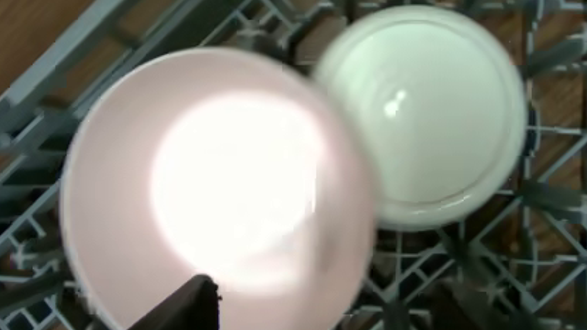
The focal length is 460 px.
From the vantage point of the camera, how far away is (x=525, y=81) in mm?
265

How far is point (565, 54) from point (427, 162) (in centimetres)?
9.9

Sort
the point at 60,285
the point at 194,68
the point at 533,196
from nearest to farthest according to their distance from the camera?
the point at 194,68
the point at 533,196
the point at 60,285

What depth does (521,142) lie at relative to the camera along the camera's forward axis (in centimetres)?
19.5

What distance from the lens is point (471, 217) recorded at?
0.27 m

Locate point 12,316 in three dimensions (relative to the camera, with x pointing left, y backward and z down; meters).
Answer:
(0.189, -0.327, 0.102)

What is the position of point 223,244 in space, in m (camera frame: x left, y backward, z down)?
(0.029, -0.198, 0.033)

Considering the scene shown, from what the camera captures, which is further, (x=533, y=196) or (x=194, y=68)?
(x=533, y=196)

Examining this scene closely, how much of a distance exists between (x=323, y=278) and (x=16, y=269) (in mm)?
250

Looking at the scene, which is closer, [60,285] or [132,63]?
[132,63]

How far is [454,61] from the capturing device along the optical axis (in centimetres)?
19.6

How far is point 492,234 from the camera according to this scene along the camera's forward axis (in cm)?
27.0

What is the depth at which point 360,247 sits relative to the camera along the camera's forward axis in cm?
16.7

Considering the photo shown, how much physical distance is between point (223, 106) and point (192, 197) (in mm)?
41

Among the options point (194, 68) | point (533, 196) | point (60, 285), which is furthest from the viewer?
point (60, 285)

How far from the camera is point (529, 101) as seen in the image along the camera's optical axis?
0.853 feet

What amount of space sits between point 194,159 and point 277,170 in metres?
0.04

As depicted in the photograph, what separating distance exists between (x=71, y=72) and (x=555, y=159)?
26.8 cm

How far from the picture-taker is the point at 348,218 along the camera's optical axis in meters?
0.17

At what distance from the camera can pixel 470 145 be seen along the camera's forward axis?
197 millimetres

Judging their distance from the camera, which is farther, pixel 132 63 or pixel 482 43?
pixel 132 63

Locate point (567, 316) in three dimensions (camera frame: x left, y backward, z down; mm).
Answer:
(-158, -258, 87)

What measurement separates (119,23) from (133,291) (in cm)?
12.7
